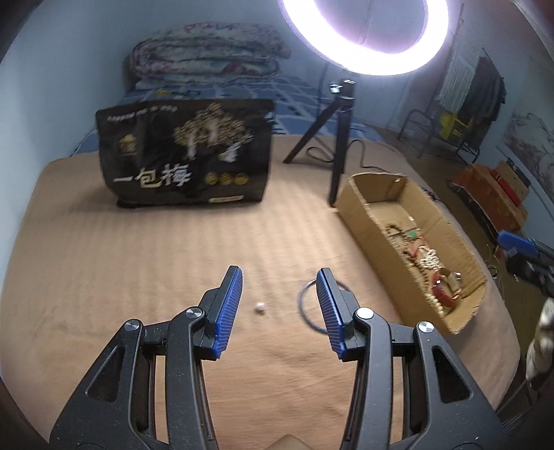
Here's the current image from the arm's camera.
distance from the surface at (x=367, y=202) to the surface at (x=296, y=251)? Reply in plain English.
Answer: The distance separating the surface at (x=367, y=202) and the surface at (x=296, y=251) is roughly 0.176 m.
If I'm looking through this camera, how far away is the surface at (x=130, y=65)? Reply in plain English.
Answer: The range from the camera to the surface at (x=130, y=65) is 0.564 m.
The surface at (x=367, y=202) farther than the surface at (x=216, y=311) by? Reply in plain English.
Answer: The surface at (x=367, y=202) is more remote from the camera than the surface at (x=216, y=311) by 0.277 m.
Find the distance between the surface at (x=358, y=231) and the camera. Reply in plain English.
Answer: In this image, the depth of the surface at (x=358, y=231) is roughly 0.281 m.
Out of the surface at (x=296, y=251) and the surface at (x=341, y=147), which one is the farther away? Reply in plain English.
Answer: In this photo, of the surface at (x=296, y=251) and the surface at (x=341, y=147), the more distant one is the surface at (x=341, y=147).
